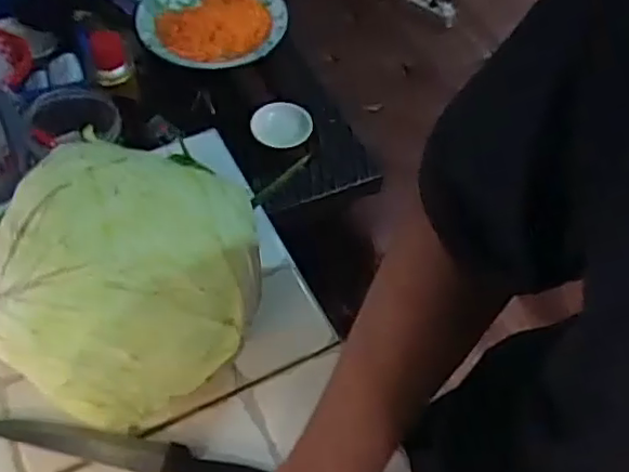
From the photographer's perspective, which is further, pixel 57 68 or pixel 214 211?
pixel 57 68

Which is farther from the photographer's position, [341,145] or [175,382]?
[341,145]

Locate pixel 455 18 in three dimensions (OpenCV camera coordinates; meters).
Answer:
(0.455, -0.703, 2.219)

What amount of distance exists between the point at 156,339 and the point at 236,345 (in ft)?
0.18

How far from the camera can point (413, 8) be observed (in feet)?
6.86

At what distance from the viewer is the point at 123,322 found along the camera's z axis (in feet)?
1.36

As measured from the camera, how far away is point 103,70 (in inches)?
28.13

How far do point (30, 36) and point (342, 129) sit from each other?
447 millimetres

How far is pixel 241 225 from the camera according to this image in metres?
0.46

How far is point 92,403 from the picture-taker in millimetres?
430

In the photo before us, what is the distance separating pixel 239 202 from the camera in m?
0.47

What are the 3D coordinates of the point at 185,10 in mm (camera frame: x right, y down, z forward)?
(-183, -321, 963)

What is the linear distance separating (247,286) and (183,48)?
1.839ft

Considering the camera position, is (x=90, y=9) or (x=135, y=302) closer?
(x=135, y=302)

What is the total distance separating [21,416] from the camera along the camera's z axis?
0.49m

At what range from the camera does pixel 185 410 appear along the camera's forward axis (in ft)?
1.64

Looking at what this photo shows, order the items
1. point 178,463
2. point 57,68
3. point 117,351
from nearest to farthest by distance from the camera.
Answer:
point 117,351 → point 178,463 → point 57,68

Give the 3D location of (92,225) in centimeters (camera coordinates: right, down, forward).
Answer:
(-13.8, -0.6, 41.9)

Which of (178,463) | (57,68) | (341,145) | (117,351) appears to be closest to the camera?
(117,351)

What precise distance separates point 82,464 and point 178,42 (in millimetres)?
619

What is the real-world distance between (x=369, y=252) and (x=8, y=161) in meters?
0.59

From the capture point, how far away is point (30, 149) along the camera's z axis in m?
0.66

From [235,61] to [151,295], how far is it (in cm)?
56.4
